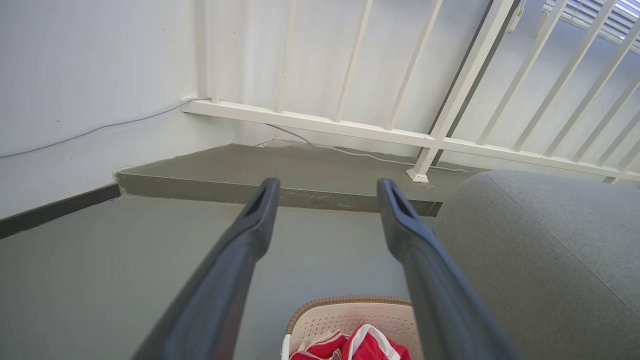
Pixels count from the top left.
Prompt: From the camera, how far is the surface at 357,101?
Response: 98.3 cm

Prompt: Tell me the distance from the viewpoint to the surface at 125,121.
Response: 58.3 cm

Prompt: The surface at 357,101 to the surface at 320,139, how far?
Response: 21.2 cm

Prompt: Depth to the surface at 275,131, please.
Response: 97.9 cm

